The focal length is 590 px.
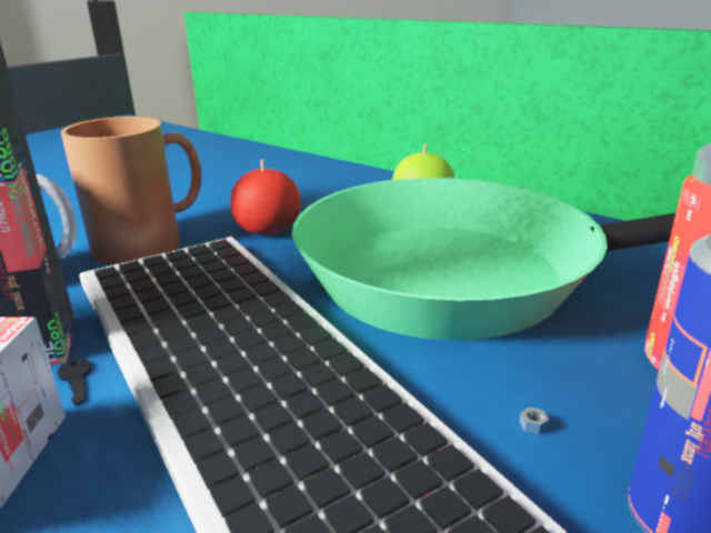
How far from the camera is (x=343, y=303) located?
427 millimetres

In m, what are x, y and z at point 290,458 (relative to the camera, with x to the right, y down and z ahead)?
(-0.031, 0.092, 0.285)

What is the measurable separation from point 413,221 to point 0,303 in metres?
0.350

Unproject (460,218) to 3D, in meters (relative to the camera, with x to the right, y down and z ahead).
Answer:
(0.100, -0.046, 0.566)

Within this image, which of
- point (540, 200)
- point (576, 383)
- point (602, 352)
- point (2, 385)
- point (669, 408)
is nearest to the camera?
point (669, 408)

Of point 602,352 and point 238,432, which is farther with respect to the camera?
point 602,352

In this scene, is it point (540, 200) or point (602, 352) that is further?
point (540, 200)

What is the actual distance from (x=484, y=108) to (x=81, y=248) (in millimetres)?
548

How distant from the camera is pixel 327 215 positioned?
523 millimetres

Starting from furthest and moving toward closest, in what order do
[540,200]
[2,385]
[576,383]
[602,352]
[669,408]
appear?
[540,200] → [602,352] → [576,383] → [2,385] → [669,408]

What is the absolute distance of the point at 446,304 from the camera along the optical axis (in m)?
0.367

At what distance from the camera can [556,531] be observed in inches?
9.78

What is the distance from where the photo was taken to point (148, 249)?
519mm

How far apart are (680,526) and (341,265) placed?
313mm

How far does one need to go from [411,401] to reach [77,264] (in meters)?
0.346

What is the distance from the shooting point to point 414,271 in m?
0.487

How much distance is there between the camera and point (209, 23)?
3.633ft

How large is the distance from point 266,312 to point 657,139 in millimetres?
538

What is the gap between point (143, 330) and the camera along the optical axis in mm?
392

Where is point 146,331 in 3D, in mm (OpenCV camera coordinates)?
(-137, 43, 389)

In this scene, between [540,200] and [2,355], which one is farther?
[540,200]

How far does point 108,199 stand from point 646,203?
612 millimetres

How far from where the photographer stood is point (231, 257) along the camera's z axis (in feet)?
1.603
